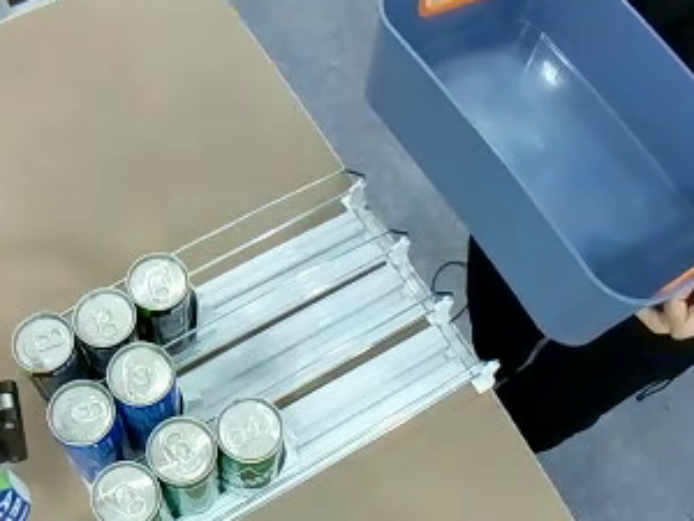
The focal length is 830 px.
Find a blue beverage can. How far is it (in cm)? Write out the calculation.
Position in the image: (84, 420)
Edge pixels: (64, 443), (115, 408)
Apparent size = √((115 − 64)² + (443 − 408)²) = 62 px
Physical size ≈ 4.7 cm
Depth = focal length × physical size ÷ apparent size = 830 × 4.7 ÷ 62 = 62.9 cm
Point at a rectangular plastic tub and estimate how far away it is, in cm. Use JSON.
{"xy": [581, 153], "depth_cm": 62.7}
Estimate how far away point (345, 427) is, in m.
0.758
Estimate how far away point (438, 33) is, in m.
0.624
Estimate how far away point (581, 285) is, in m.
0.515
